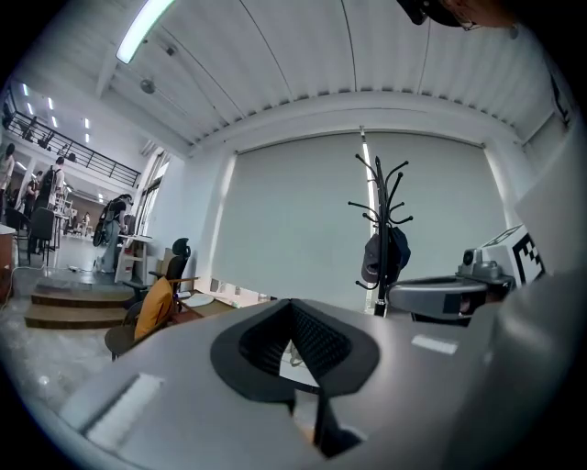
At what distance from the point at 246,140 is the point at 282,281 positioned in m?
1.472

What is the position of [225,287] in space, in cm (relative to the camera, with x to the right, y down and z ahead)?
(-63.3, 53.8, 123.0)

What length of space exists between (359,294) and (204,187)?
171.9 cm

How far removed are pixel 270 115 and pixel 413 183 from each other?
54.35 inches

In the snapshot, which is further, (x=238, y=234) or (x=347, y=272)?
(x=238, y=234)

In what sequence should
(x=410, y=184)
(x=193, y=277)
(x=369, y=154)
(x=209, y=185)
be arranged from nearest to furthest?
1. (x=410, y=184)
2. (x=369, y=154)
3. (x=193, y=277)
4. (x=209, y=185)

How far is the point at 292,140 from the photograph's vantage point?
1.229 metres

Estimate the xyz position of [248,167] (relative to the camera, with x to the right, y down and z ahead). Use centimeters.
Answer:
(-44.1, -68.6, 134.7)

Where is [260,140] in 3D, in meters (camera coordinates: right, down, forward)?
(-0.306, -0.966, 1.287)

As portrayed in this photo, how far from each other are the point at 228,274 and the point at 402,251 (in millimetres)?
1258

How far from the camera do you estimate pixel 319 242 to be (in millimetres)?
963

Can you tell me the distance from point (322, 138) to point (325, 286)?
126.6 cm

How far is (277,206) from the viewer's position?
113.4 cm

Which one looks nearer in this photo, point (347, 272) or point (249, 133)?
point (347, 272)

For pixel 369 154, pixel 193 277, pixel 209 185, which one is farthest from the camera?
pixel 209 185

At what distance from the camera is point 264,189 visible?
3.982ft

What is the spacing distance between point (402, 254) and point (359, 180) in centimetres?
71.0

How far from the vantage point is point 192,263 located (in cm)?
113.7

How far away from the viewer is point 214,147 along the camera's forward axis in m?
1.446

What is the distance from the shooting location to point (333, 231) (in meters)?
0.945

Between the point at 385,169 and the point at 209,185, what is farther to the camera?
the point at 209,185

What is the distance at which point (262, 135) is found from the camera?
125.0 cm

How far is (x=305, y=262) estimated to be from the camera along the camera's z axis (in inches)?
38.11
